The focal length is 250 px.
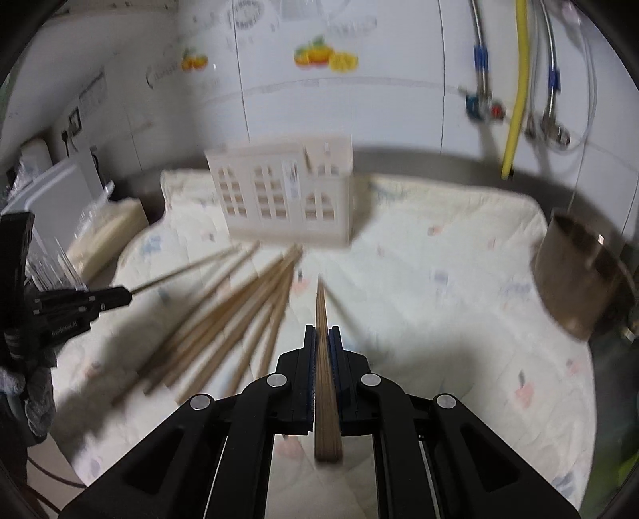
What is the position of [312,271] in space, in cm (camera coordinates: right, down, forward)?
(-0.7, 0.0, 29.9)

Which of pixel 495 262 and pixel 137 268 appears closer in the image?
pixel 495 262

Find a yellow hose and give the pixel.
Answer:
[522,88]

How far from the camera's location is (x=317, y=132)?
14.13 inches

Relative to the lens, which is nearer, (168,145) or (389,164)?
(389,164)

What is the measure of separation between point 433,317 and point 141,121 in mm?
667

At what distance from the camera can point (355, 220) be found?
1.240 feet

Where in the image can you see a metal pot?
(587, 276)

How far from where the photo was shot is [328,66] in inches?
11.01

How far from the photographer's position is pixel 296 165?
0.258 meters

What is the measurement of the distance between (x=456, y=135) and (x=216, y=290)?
0.423 m

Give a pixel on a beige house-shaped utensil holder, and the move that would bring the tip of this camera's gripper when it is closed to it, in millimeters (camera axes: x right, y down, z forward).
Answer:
(284, 192), offset (-43, -132, 157)

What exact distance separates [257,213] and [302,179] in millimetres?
85

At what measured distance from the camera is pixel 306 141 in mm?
294

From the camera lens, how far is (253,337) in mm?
228

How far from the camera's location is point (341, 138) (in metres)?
0.278

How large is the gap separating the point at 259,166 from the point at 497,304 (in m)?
0.324

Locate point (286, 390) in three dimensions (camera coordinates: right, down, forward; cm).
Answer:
(-1.0, 3.7, 6.9)

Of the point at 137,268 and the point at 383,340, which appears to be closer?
the point at 383,340

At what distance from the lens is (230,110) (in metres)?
0.351
